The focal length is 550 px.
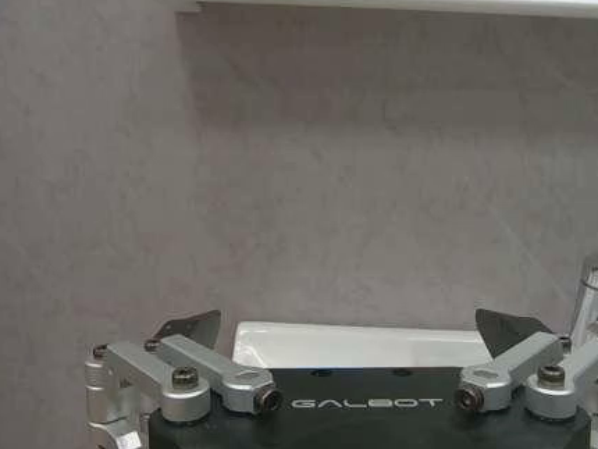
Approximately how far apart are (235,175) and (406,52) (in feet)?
0.782

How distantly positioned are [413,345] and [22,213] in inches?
19.47

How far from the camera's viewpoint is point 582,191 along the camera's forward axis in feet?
2.012

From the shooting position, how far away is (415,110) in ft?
1.971

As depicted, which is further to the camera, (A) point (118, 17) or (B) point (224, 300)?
(B) point (224, 300)

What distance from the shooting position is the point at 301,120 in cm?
61.2

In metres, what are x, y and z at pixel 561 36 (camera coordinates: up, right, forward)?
(0.205, 0.286, 0.569)

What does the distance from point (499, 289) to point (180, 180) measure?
40.3cm

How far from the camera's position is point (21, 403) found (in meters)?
0.739

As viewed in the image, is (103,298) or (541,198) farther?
(103,298)

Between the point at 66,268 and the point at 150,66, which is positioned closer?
the point at 150,66

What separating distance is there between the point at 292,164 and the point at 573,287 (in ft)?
1.207

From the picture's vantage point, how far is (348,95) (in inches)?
23.66

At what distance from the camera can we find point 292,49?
23.31 inches

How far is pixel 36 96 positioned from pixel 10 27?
80mm

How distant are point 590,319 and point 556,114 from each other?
8.86 inches

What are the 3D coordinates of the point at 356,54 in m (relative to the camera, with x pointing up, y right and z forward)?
(0.188, 0.064, 0.589)

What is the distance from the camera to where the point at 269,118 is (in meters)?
0.614

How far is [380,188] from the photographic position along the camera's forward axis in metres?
0.627

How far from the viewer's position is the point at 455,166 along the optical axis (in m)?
0.615

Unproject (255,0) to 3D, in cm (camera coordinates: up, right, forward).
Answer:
(20.1, -3.9, 47.9)
